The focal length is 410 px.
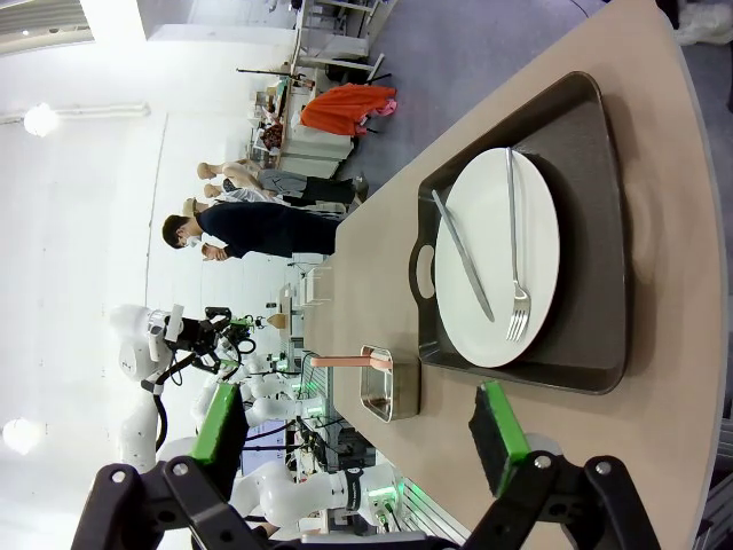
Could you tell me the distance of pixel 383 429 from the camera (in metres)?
0.862

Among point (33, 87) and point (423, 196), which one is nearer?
point (423, 196)

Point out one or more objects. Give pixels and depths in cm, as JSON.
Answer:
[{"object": "plate", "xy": [503, 246], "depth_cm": 46.4}]

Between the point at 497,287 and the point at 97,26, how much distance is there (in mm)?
4545

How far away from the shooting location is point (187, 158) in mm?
4253

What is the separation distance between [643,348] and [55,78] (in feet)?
17.711

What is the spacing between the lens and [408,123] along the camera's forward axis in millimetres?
2995

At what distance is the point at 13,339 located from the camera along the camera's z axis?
351.0cm

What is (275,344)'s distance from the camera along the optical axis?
4.668 m

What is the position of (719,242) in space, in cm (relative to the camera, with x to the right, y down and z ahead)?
(25.2, -2.9, 22.0)

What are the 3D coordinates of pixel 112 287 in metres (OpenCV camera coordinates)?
(-2.805, 0.048, 3.978)

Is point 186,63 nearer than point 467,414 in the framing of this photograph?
No

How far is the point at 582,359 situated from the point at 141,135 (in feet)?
16.305

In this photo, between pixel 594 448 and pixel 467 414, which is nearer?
pixel 594 448

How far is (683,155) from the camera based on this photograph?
9.67 inches

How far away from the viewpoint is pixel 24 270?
3.590 m

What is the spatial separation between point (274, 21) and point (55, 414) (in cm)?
506.5

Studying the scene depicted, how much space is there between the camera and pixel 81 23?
307.0 centimetres
